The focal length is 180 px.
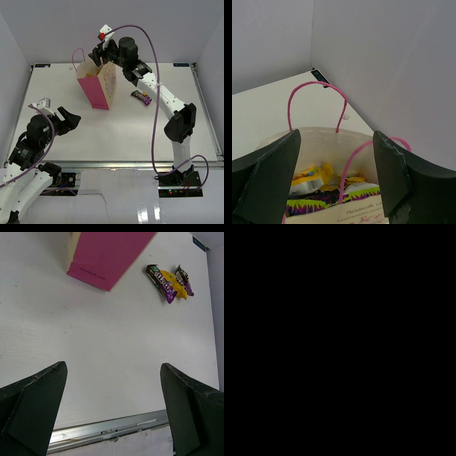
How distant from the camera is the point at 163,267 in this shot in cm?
61.7

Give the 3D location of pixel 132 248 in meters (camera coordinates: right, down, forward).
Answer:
(0.034, -0.160, 0.306)

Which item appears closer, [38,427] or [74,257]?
[38,427]

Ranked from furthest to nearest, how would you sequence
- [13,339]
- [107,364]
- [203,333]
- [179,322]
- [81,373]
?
[203,333] → [179,322] → [107,364] → [81,373] → [13,339]

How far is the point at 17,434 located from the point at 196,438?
7.9 cm

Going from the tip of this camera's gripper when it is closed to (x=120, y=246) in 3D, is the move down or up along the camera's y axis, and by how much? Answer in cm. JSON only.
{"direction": "up", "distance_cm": 18.2}

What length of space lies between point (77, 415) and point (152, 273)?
17.39 inches

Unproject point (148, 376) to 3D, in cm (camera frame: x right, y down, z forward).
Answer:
(10.1, 9.0, 50.6)

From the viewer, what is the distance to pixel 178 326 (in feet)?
2.04

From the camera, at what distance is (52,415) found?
0.398ft

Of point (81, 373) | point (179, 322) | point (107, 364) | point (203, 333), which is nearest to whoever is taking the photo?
point (81, 373)

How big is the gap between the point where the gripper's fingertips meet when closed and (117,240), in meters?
0.24

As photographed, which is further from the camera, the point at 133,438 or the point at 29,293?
the point at 133,438

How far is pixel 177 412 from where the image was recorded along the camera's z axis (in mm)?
102

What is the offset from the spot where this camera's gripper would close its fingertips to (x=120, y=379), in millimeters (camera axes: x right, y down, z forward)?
(21, 68, 301)

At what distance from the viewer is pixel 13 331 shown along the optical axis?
33.0cm

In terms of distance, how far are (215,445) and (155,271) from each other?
0.56 m

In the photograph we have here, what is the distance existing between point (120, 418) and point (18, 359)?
0.26 meters

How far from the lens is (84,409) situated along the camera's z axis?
38.6 centimetres

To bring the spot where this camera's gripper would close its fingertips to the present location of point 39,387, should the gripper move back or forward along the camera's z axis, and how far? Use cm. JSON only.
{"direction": "back", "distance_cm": 4.7}

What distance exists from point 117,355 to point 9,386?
36.4 centimetres

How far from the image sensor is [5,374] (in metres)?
0.31

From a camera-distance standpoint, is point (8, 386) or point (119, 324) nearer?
point (8, 386)

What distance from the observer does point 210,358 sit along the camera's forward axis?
0.72 m

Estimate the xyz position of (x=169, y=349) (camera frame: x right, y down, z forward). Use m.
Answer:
(0.184, 0.019, 0.576)

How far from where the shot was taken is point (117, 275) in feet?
1.25

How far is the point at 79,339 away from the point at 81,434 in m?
0.20
